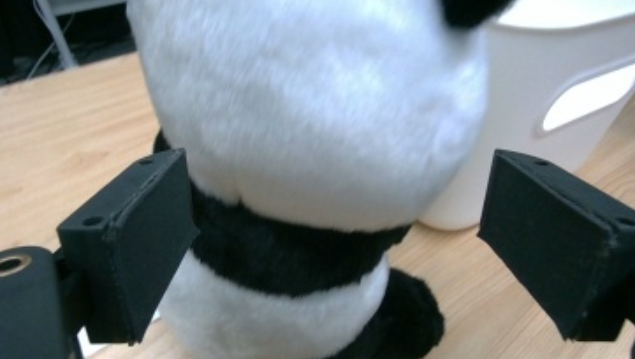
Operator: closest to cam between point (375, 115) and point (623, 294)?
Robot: point (623, 294)
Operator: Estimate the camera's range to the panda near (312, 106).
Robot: approximately 0.092 m
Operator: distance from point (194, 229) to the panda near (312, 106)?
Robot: approximately 0.046 m
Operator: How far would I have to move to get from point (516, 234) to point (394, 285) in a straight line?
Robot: approximately 0.107 m
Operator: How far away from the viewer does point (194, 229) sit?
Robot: approximately 0.103 m
